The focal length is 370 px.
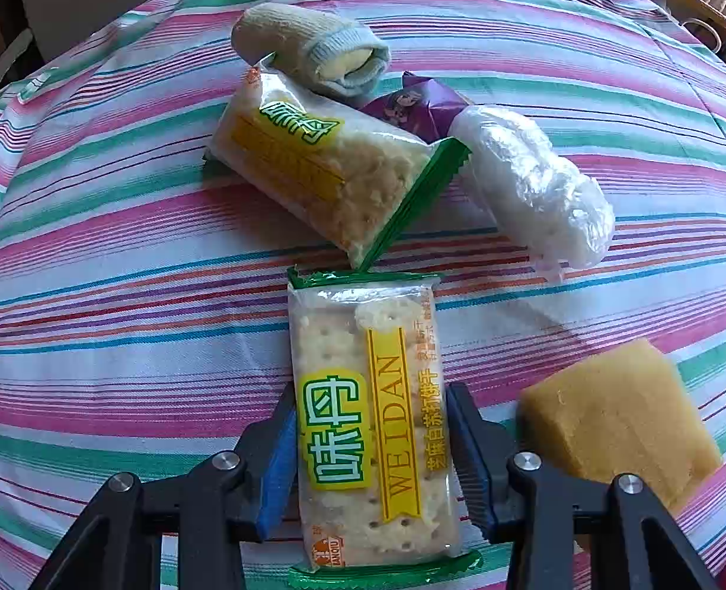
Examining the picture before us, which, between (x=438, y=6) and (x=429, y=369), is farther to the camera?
(x=438, y=6)

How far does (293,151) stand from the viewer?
12.7cm

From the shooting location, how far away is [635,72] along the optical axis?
213 mm

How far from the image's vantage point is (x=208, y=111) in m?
0.194

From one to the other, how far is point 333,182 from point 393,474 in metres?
0.097

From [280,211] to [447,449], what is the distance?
12.7cm

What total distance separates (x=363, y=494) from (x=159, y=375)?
4.11 inches

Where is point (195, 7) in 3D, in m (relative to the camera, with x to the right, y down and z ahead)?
(-0.153, -0.257, 0.225)

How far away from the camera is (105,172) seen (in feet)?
0.599

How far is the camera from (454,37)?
0.707ft

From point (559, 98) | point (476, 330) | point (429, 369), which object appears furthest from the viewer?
point (559, 98)

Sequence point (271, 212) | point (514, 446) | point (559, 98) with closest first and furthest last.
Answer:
point (514, 446), point (271, 212), point (559, 98)

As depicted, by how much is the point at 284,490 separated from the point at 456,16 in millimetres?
327

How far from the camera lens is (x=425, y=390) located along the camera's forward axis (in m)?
0.105

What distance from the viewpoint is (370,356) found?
0.353 feet

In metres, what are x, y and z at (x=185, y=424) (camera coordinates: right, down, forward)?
(-0.075, 0.054, 0.134)

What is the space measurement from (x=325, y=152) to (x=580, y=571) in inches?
8.01

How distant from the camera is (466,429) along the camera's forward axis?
0.090m

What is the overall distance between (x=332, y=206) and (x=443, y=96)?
0.074 m

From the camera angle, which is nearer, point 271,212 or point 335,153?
point 335,153

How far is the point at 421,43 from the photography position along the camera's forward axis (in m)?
0.212

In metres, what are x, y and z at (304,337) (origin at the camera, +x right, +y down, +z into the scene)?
(-0.018, 0.013, 0.109)

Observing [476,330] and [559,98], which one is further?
[559,98]
